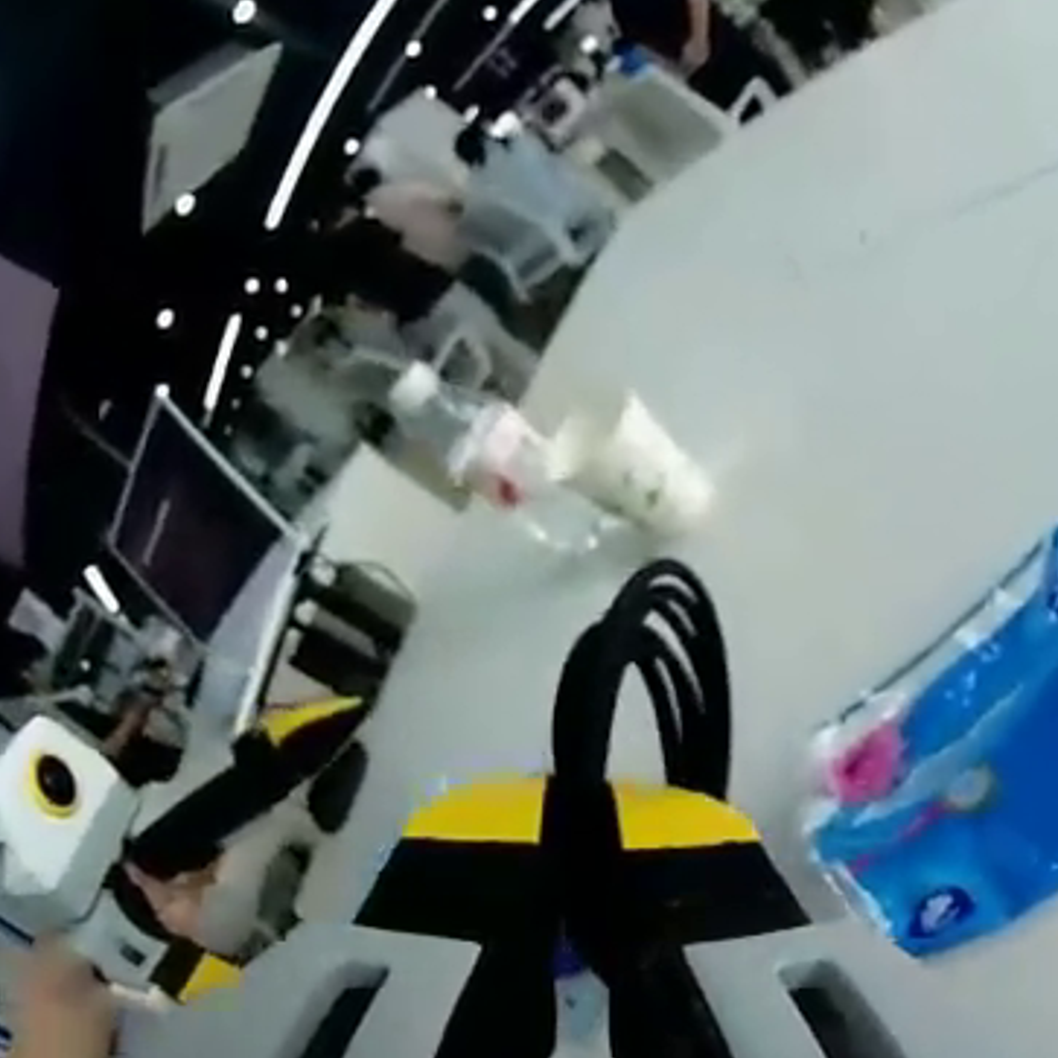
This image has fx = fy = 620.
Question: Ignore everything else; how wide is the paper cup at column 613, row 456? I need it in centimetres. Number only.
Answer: 5.5

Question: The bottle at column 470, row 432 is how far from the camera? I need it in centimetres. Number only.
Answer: 38.6

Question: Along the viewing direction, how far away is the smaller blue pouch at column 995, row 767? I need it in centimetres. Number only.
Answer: 13.7

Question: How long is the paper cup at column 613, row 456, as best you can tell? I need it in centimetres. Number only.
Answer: 9.9

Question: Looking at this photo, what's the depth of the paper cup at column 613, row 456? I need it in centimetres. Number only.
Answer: 32.8

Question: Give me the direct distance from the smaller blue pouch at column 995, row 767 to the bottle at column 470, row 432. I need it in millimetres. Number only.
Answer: 335

